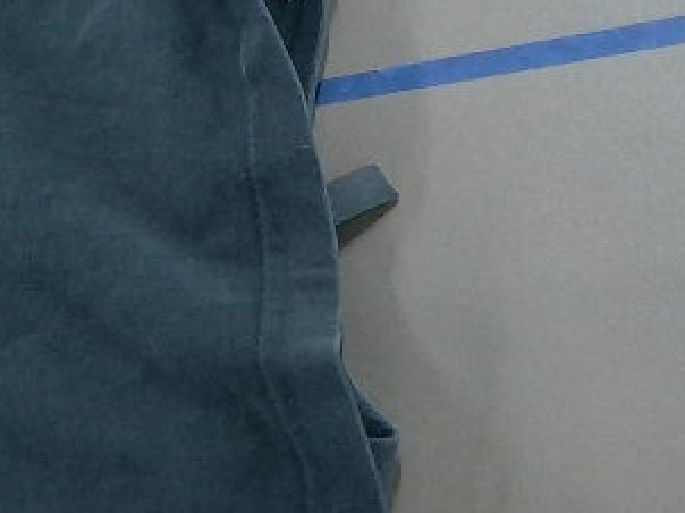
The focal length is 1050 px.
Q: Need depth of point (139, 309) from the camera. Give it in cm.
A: 32.4 centimeters.
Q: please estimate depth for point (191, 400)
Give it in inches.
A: 12.2 inches.
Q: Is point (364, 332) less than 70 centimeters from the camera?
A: Yep.
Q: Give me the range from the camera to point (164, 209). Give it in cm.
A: 34.8 centimeters.
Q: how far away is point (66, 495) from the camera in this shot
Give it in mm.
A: 321 millimeters.
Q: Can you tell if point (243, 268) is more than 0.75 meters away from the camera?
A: Nope.
